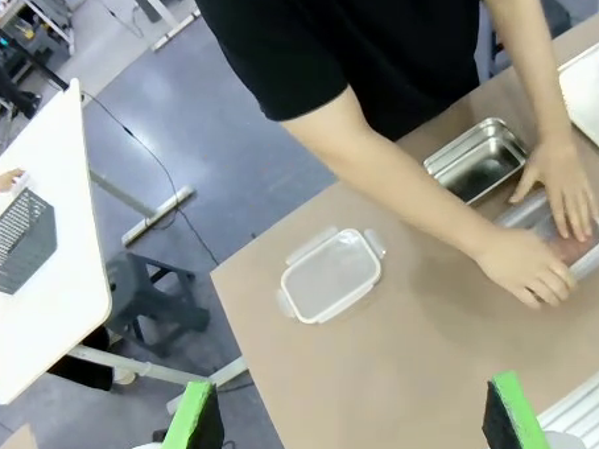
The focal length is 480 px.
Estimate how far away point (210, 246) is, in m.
2.191
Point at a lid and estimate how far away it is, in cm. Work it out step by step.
Pixel: (335, 270)
Endpoints: (284, 307), (377, 240)
Size in the image = sqrt((377 - 284)**2 + (307 - 240)**2) = 115 px
Physical size ~ 22.2 cm
Distance from the camera = focal length * physical size / size in the image = 480 * 22.2 / 115 = 92.7 cm
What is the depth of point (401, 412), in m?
0.777
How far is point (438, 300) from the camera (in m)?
0.827
